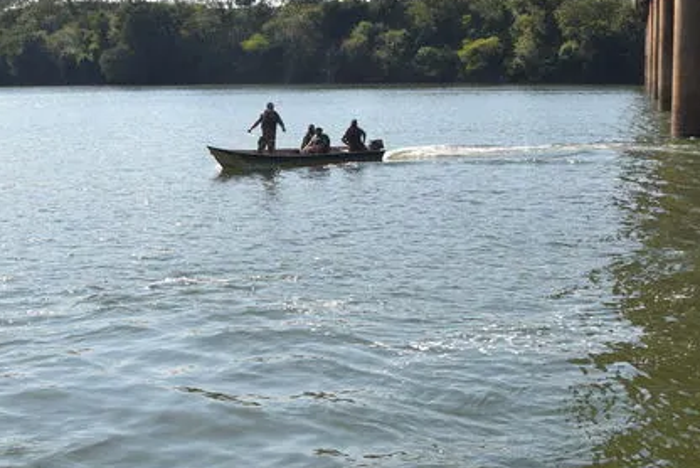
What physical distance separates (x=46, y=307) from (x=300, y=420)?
522 cm

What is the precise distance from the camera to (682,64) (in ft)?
105

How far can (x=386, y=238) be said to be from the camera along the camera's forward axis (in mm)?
17159

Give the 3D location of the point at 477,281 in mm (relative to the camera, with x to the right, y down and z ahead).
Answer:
(1432, 541, 13256)

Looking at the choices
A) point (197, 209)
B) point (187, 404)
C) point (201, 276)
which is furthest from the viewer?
point (197, 209)

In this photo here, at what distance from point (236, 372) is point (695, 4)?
25.1m

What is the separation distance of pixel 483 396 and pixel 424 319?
279cm

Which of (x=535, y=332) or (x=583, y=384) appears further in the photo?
(x=535, y=332)

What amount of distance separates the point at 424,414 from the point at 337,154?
2090 centimetres

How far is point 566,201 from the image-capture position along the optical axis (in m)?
21.0

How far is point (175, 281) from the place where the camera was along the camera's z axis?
1390cm

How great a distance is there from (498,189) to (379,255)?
8.24m

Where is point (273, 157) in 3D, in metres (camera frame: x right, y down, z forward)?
(-1.84, -1.84, 28.02)

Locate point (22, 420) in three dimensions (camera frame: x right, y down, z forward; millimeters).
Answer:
(-2336, 1327, 8326)

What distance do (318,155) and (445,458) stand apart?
845 inches

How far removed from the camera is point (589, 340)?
10.2 meters

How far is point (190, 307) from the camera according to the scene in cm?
1234

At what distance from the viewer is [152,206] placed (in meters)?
22.3

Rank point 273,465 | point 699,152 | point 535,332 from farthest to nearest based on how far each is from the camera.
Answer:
1. point 699,152
2. point 535,332
3. point 273,465

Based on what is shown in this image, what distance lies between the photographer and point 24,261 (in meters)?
15.7

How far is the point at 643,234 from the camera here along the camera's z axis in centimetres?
1644

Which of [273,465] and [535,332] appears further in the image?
[535,332]

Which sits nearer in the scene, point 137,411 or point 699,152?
point 137,411
